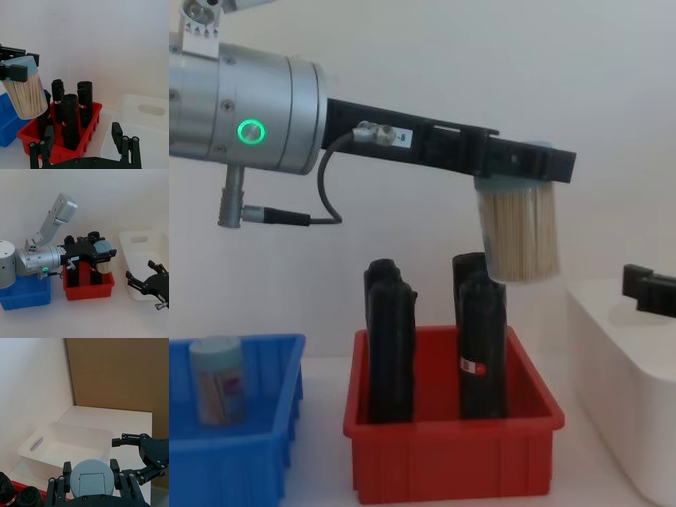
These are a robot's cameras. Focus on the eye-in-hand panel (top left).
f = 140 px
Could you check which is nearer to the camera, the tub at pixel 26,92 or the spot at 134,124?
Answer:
The tub at pixel 26,92
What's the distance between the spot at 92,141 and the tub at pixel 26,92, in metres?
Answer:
0.324 metres
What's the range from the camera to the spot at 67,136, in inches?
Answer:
14.7 inches
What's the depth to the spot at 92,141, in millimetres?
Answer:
440 millimetres
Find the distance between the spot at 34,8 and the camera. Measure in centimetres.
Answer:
56.0 centimetres
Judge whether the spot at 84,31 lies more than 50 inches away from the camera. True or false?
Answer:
False
